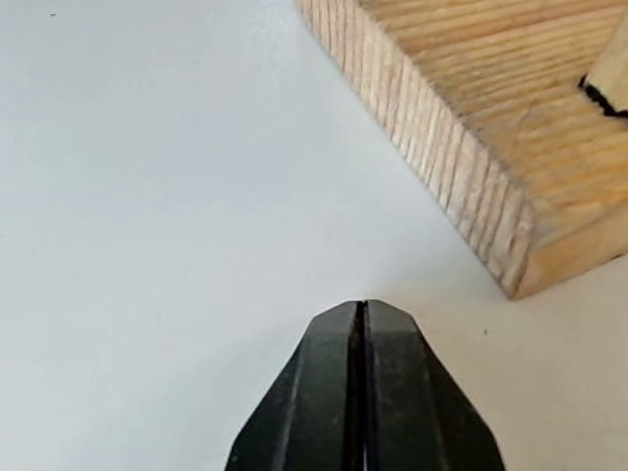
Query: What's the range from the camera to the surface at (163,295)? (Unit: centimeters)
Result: about 10.5 centimeters
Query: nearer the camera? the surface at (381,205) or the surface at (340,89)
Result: the surface at (381,205)
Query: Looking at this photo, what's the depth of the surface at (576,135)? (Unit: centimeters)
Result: about 10.2 centimeters
